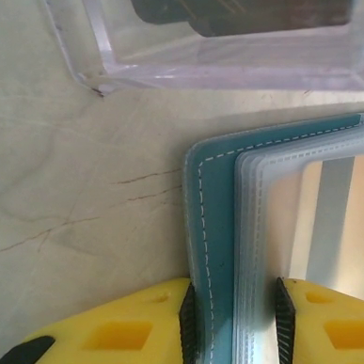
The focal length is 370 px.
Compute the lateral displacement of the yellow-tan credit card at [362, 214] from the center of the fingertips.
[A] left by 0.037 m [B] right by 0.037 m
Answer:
[B] right by 0.037 m
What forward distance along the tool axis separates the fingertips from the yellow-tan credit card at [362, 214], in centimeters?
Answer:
2.1 cm
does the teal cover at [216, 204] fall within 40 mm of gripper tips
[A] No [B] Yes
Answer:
[B] Yes
